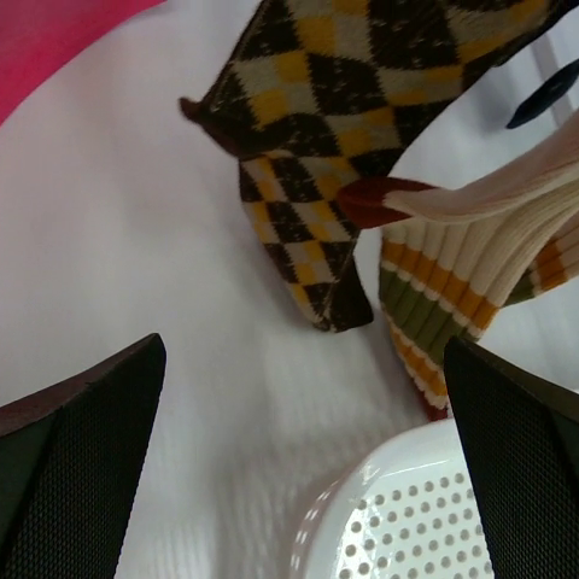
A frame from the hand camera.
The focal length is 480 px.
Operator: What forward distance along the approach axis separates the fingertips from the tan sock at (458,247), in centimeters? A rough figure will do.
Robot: Roughly 7cm.
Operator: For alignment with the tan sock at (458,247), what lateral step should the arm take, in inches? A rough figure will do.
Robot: 3in right.
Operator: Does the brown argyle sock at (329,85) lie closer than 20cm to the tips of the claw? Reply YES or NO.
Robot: YES.
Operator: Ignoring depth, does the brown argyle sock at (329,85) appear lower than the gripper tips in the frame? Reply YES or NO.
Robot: NO.
